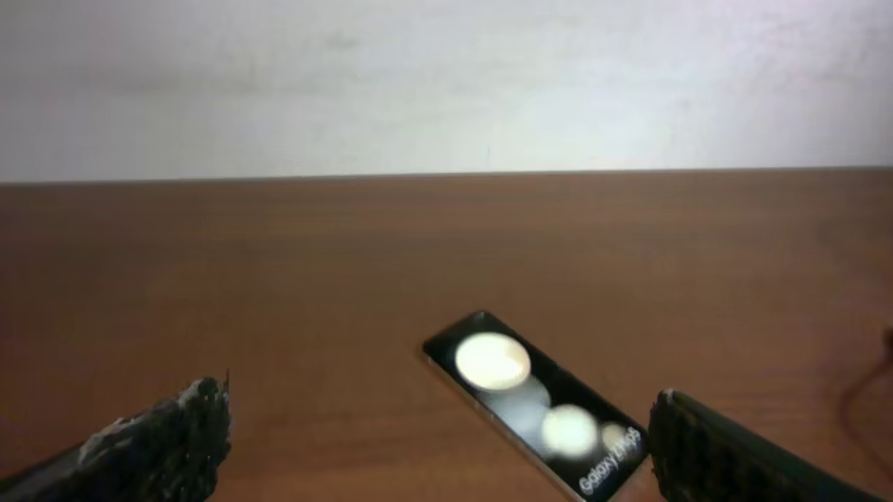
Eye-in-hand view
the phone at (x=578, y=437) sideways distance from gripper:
Right by 0.086 meters.
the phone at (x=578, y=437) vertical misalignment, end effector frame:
Down by 0.166 meters.
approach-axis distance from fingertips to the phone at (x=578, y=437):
0.140 meters.
